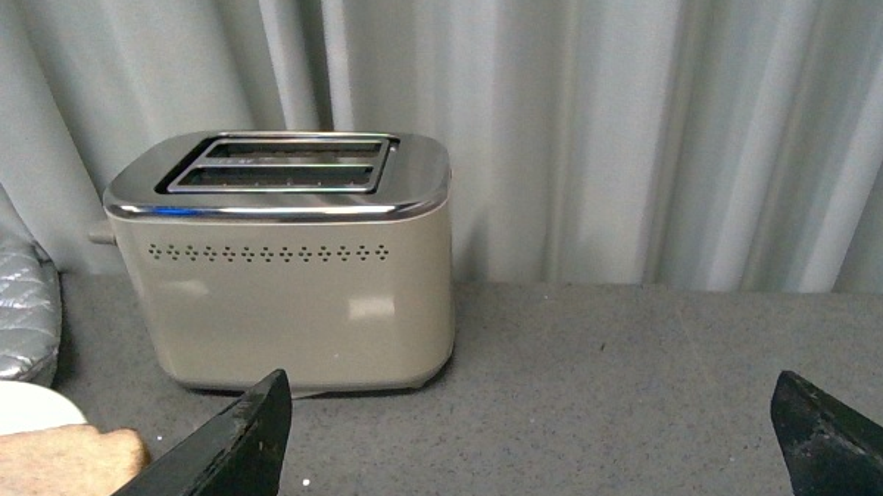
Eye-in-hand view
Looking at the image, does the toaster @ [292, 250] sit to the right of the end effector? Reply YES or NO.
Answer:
NO
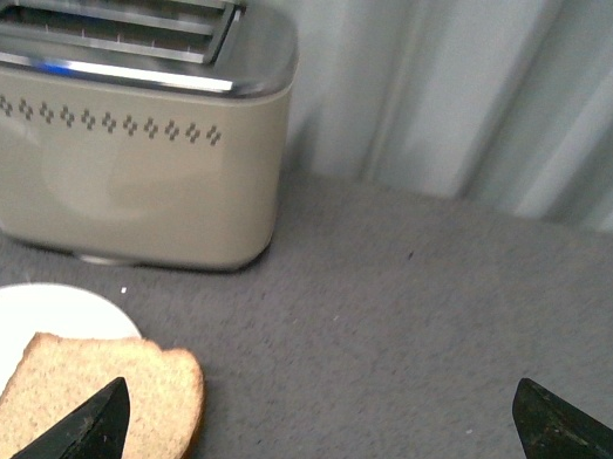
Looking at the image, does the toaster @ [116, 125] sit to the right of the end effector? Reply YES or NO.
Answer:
NO
